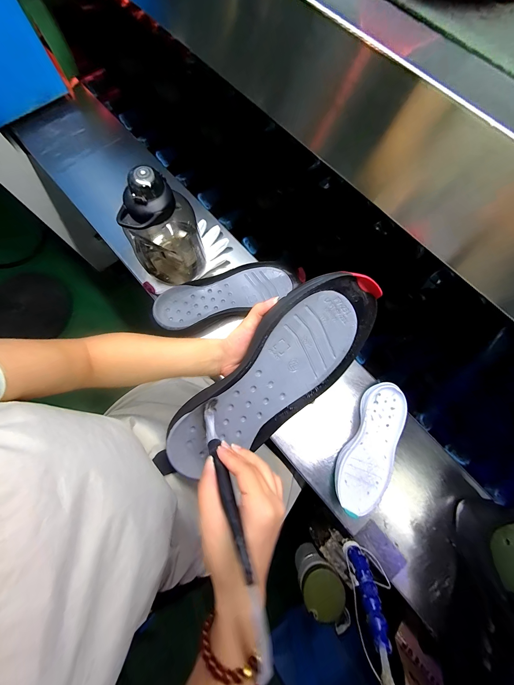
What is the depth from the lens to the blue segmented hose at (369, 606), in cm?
37.2
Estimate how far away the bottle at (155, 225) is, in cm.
47.5
